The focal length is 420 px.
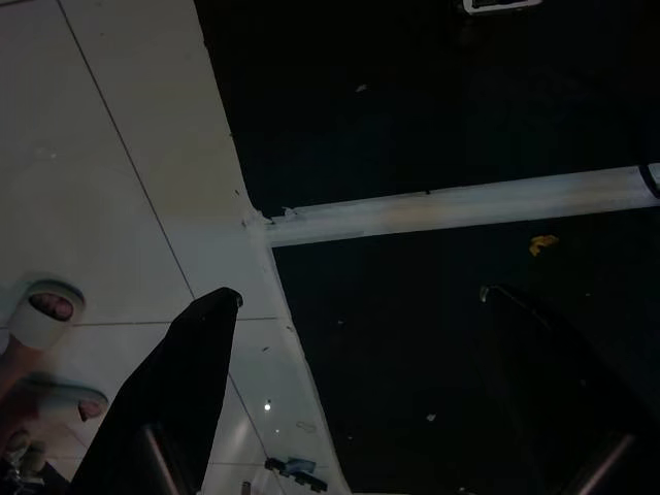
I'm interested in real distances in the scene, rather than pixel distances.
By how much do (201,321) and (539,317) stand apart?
0.071 meters

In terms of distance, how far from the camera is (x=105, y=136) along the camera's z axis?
666 mm

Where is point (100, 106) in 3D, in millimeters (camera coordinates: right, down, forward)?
(-362, -215, 643)

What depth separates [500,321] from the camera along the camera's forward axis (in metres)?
0.103

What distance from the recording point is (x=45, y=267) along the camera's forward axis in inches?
32.86

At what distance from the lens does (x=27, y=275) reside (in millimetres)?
849

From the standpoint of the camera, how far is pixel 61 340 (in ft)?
3.098

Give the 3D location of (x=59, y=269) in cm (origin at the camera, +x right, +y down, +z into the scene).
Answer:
(-55.3, 4.8, 83.4)

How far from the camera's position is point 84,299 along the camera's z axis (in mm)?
863

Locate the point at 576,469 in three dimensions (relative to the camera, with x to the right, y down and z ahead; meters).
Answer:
(0.041, 0.038, 0.071)

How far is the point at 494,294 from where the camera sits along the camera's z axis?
10.7 cm

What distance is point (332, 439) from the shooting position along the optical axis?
1004mm

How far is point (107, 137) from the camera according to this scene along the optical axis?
0.666m
